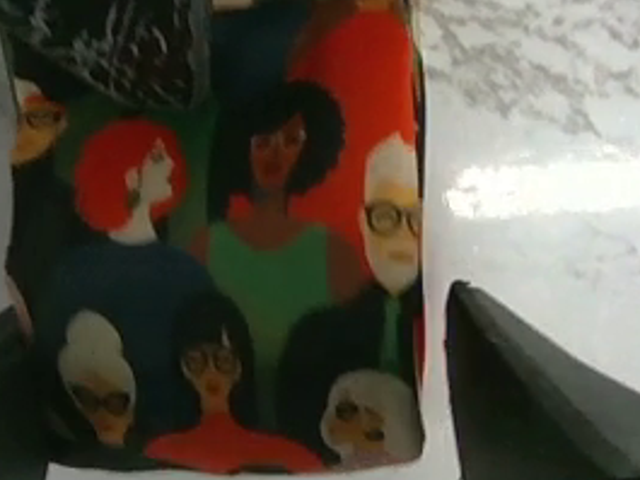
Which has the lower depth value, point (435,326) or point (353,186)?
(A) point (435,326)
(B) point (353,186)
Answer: B
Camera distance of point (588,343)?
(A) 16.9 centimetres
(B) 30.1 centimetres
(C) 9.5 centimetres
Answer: A
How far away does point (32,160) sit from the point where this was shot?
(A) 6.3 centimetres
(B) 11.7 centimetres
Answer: B
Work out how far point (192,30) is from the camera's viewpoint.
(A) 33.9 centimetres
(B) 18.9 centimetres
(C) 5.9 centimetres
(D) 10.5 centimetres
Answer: D
